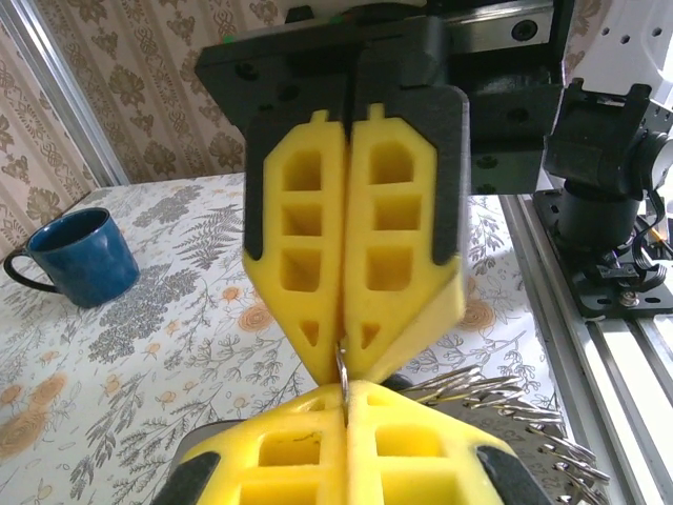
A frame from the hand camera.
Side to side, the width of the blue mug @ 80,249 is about 11.7 centimetres.
